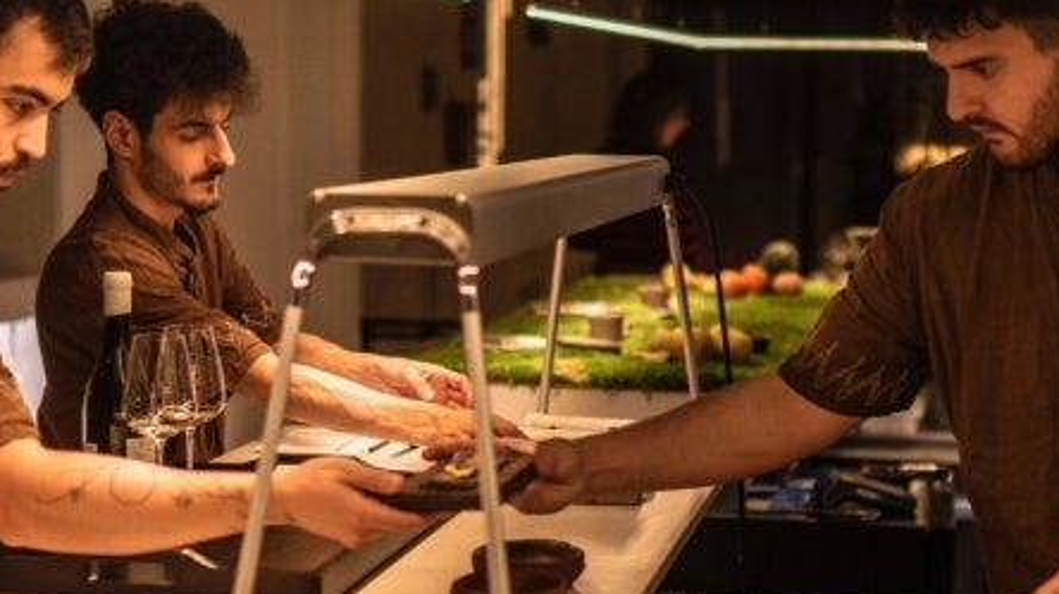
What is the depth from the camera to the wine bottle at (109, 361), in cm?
306.1
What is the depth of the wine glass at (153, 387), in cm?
279.1
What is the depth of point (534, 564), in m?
2.787
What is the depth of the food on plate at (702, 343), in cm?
580.9
